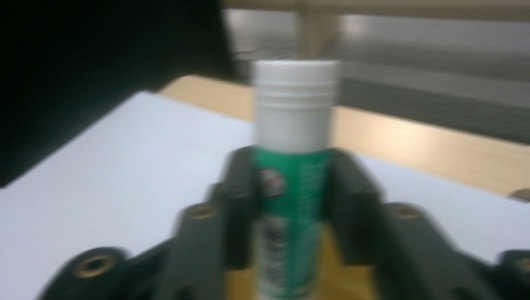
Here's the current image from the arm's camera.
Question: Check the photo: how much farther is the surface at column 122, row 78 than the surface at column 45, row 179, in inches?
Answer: roughly 23.0 inches

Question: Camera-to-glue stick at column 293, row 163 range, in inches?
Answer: roughly 3.3 inches

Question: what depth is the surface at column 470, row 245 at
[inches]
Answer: roughly 8.4 inches

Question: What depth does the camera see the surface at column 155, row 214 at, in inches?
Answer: roughly 11.2 inches

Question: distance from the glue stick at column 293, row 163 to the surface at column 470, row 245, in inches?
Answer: roughly 8.4 inches

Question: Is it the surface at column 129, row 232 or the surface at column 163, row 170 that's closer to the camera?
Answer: the surface at column 129, row 232

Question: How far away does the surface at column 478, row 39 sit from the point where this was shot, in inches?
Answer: roughly 66.7 inches

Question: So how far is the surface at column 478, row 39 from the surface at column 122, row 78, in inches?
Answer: roughly 80.0 inches

